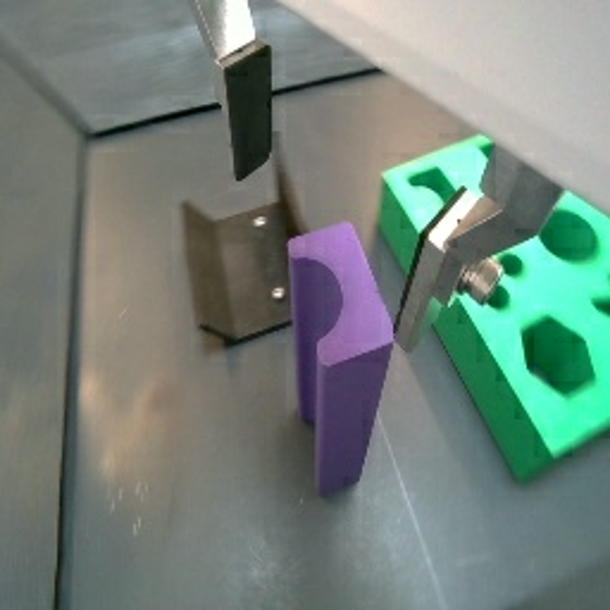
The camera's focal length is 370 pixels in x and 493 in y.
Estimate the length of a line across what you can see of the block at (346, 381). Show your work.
True span ≈ 15.1 cm
Edge pixels: (335, 227), (354, 481)
Span in the image = √((354 − 335)² + (481 − 227)²) = 255 px
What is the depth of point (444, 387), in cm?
31.8
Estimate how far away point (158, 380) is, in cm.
32.8
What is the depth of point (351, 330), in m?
0.168
